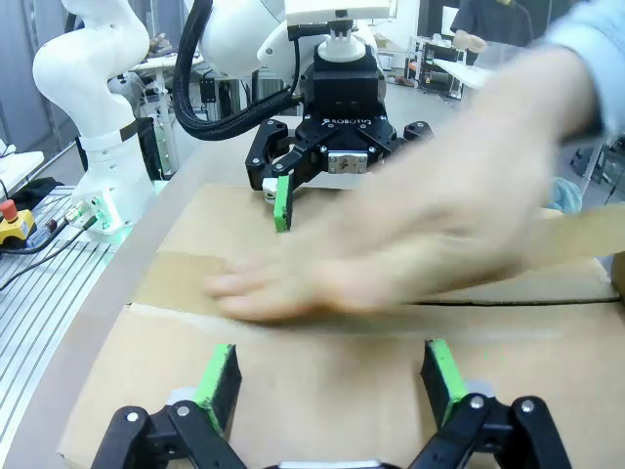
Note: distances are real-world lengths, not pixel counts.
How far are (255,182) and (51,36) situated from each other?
385.1 centimetres

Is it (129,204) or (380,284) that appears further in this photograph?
(129,204)

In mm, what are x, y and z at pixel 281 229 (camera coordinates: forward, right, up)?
(232, -21, 9)

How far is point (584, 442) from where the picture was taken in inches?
4.14

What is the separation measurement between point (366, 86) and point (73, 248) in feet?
2.047

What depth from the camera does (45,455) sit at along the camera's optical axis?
183 mm

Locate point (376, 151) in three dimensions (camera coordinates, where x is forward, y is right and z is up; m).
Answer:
(0.261, 0.048, 0.070)

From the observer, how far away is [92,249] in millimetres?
581

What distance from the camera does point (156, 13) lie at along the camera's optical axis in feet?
10.775

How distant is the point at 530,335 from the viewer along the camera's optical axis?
0.157m

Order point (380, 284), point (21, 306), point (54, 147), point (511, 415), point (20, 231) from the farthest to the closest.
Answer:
point (54, 147) > point (20, 231) > point (21, 306) > point (380, 284) > point (511, 415)

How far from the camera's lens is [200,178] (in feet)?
1.700

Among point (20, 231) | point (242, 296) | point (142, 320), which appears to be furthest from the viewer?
point (20, 231)

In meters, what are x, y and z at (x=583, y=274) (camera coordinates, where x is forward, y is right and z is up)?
(0.212, 0.206, -0.024)

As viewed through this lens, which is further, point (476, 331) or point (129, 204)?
point (129, 204)

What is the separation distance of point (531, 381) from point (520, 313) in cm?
4.5

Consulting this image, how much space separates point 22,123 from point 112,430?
3410 millimetres

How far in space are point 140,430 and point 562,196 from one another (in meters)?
2.178

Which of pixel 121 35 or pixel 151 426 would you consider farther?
pixel 121 35

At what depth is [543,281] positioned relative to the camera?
0.681ft

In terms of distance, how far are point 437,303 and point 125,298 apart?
29.6cm

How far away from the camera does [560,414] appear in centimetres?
11.9

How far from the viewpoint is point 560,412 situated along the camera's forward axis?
0.394 feet
